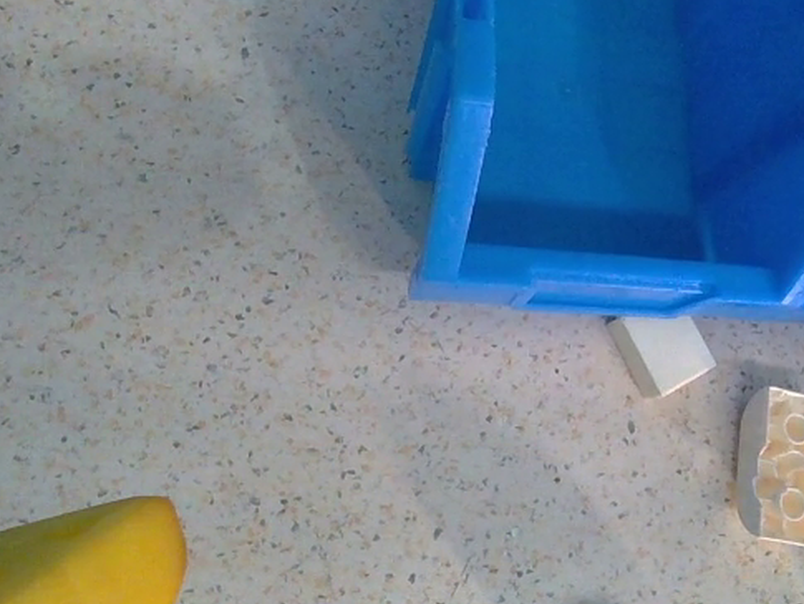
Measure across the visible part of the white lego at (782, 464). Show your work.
True span: about 6.3 cm
Opposite edges: (781, 539), (784, 390)
Span in pixels = sqrt((784 - 781)^2 + (539 - 390)^2) = 149 px
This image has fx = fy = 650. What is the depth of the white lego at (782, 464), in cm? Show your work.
Depth = focal length * true span / span in pixels = 650 * 6.3 / 149 = 27.5 cm
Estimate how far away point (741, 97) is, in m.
0.282
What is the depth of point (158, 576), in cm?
8.8
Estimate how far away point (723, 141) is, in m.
0.293
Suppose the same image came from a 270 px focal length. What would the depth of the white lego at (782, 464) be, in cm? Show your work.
Depth = focal length * true span / span in pixels = 270 * 6.3 / 149 = 11.4 cm
